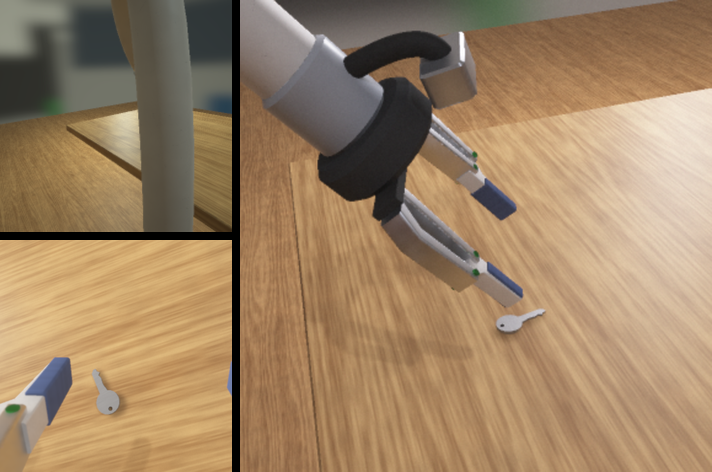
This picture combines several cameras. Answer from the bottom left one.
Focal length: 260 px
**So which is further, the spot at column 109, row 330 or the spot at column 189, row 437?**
the spot at column 109, row 330

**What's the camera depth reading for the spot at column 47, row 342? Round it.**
about 11 in

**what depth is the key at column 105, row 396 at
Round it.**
about 10 in

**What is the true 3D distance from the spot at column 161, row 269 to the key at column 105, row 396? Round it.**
about 5 in

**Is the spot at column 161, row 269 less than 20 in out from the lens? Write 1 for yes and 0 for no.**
1

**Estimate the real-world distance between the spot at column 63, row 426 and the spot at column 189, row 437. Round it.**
about 5 in

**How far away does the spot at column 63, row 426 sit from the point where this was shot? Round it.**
about 10 in

